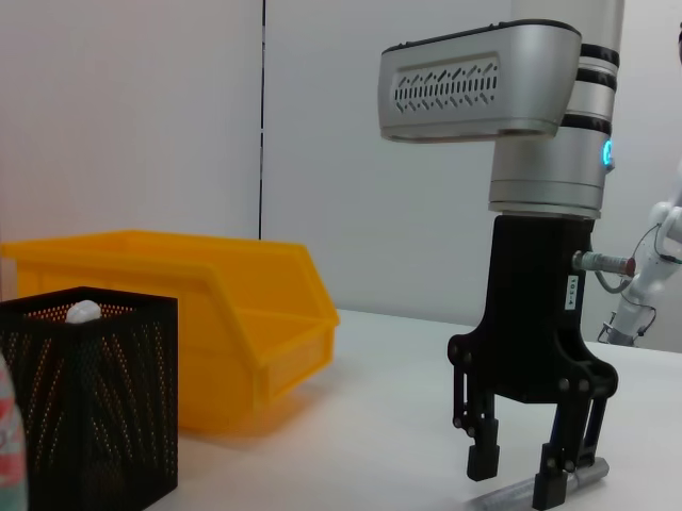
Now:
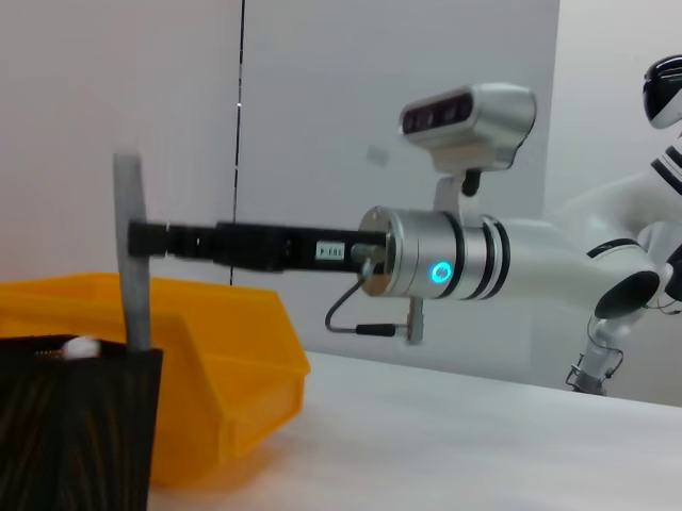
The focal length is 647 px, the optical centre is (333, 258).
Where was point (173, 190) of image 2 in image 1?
[200, 149]
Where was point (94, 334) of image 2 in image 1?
[127, 287]
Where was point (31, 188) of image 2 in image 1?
[62, 148]
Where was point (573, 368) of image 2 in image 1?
[605, 326]
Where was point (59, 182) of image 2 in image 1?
[89, 141]
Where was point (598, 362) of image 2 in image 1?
[630, 320]
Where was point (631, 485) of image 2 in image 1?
[662, 431]
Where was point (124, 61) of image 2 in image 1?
[148, 18]
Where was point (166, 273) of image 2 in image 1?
[197, 230]
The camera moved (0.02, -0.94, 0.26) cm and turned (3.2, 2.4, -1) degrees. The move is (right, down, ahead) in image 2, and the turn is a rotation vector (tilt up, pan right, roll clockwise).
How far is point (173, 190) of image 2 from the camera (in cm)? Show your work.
In image 1: (200, 149)
Lens distortion: small
With the camera's turn undone = (200, 149) rotated by (-3.2, -2.4, 1) degrees = (174, 182)
Shift in y = 182 - 190 = -8 px, too small to triangulate
Estimated depth ≈ 76.0 cm
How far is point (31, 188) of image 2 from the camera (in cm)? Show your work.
In image 1: (62, 148)
Lens distortion: small
With the camera's turn undone = (62, 148) rotated by (-3.2, -2.4, 1) degrees = (34, 178)
Shift in y = 178 - 188 = -10 px
Pixels from centre = 178 - 258 = -80 px
Depth = (focal length × move down - pixels from centre × move ahead) / shift = (647 × (-0.94) - (-80) × 0.26) / (-10) = (-608.18 - (-20.8)) / (-10) = -587.38 / (-10) = 58.7 cm
